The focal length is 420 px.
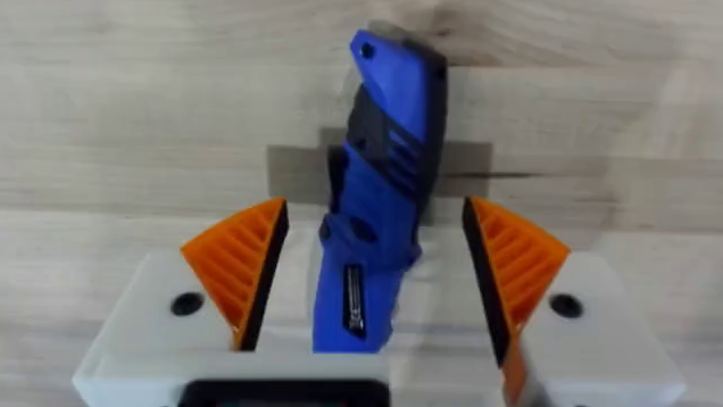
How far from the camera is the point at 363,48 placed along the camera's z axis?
18.8 cm

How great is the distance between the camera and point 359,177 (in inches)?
7.96

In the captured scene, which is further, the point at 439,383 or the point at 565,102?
the point at 439,383

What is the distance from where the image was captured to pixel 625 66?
0.203 meters

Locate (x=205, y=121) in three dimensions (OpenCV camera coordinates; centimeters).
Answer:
(-8.7, -4.6, 23.2)

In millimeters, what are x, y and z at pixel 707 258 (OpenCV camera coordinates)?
(205, 33, 243)

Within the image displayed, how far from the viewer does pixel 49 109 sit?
237mm

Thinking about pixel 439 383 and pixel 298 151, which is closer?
pixel 298 151

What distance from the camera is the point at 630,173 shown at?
22.5 centimetres

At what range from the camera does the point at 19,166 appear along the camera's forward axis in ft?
0.836

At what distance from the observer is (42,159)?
252 mm

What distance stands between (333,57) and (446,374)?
0.756ft

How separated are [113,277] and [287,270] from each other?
0.123 meters

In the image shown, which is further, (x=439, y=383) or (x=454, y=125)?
(x=439, y=383)

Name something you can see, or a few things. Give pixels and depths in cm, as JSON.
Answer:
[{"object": "screwdriver", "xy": [379, 204], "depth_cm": 20.5}]

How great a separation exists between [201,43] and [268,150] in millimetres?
64

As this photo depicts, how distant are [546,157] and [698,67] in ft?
0.264

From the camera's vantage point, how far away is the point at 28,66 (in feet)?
0.745
